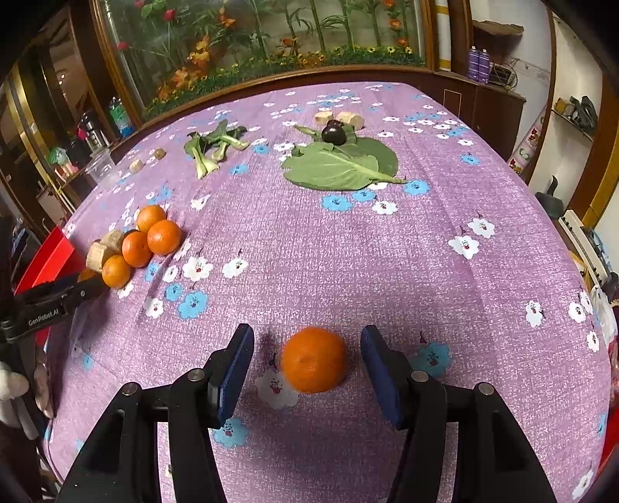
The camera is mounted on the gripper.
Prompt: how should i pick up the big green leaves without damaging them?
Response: gently, without crushing or tearing them

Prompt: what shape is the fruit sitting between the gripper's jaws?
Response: it's round, like a slightly squashed ball.

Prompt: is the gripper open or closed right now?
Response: it's open, with a wide gap between its two jaws.

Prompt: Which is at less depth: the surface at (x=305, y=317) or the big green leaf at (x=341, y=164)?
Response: the surface at (x=305, y=317)

